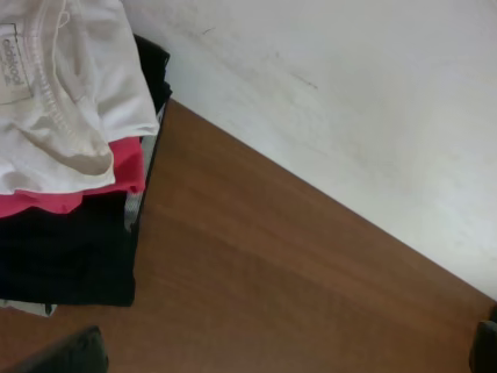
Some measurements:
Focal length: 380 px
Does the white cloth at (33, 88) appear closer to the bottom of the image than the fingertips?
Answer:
no
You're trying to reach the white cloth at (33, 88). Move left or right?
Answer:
left
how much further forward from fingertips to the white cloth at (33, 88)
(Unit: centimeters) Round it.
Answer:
23
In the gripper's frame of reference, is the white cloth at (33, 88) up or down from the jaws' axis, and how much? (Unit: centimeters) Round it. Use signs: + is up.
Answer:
3
